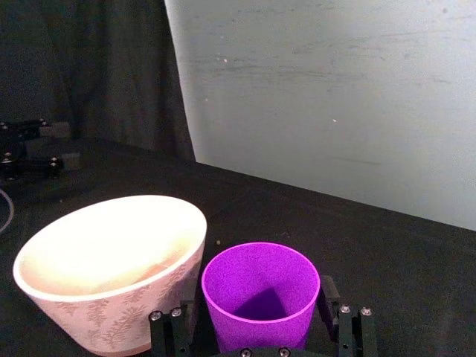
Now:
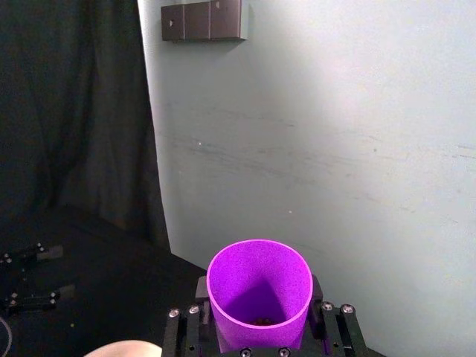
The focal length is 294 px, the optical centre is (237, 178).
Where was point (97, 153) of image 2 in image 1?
[117, 81]
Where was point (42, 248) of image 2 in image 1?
[44, 122]
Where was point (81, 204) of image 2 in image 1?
[105, 138]
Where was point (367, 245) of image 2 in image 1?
[435, 145]
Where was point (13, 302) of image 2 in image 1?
[6, 160]
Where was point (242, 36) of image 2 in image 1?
out of view
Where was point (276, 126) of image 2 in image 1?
[312, 14]
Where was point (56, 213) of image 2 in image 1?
[79, 142]
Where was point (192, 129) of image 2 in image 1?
[216, 45]
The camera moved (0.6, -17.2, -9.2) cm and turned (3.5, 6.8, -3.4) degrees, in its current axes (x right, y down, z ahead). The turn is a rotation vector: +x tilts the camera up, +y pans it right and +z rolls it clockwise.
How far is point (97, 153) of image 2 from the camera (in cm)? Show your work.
In image 1: (117, 81)
Lens distortion: small
Without the rotation = (117, 81) rotated by (-3.5, -6.8, 3.4) degrees = (83, 87)
Shift in y = 87 − 153 = -66 px
Pixels from centre = 87 − 178 = -91 px
Depth = (focal length × move down − pixels from centre × move ahead) ÷ shift = (294 × (-17.2) − (-91) × (-9.2)) ÷ (-66) = (-5056.8 − 837.2) ÷ (-66) = -5894 ÷ (-66) = 89.3 cm
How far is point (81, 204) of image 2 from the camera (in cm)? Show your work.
In image 1: (105, 138)
Lens distortion: small
Without the rotation = (105, 138) rotated by (-3.5, -6.8, 3.4) degrees = (64, 145)
Shift in y = 145 − 204 = -59 px
Pixels from centre = 145 − 178 = -33 px
Depth = (focal length × move down − pixels from centre × move ahead) ÷ shift = (294 × (-17.2) − (-33) × (-9.2)) ÷ (-59) = (-5056.8 − 303.6) ÷ (-59) = -5360.4 ÷ (-59) = 90.9 cm
